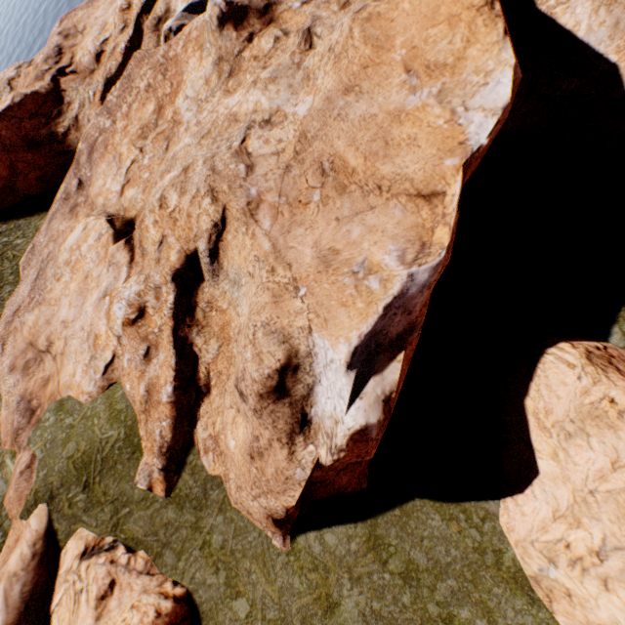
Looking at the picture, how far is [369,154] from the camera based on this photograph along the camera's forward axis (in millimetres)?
15398

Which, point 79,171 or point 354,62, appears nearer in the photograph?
point 354,62

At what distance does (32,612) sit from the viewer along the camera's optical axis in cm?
1448

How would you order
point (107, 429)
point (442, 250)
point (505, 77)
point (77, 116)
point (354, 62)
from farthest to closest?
1. point (77, 116)
2. point (107, 429)
3. point (354, 62)
4. point (505, 77)
5. point (442, 250)

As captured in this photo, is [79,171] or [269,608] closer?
[269,608]

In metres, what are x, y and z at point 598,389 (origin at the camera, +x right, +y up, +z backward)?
(11.31, -3.04, -12.38)

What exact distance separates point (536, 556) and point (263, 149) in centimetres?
2268

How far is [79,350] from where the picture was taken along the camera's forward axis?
20.7 meters

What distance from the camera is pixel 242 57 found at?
2411 centimetres

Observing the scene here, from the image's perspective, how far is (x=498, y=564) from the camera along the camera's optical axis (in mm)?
12367

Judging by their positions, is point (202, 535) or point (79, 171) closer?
point (202, 535)

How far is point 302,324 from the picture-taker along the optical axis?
12688 mm

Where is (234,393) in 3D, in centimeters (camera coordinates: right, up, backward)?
(-383, -398, -1543)

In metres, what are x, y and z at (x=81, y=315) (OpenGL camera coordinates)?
(-15.97, -0.24, -21.61)

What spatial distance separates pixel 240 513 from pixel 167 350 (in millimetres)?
9101

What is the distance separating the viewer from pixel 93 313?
21.0m

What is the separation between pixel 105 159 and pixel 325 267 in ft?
88.6

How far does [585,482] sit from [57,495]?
25.0m

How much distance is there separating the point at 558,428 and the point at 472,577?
6869mm

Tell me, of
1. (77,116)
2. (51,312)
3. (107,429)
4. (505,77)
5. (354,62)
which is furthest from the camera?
(77,116)

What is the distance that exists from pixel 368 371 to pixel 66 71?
55.9 metres

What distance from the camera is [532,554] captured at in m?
11.9

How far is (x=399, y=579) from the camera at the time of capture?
507 inches
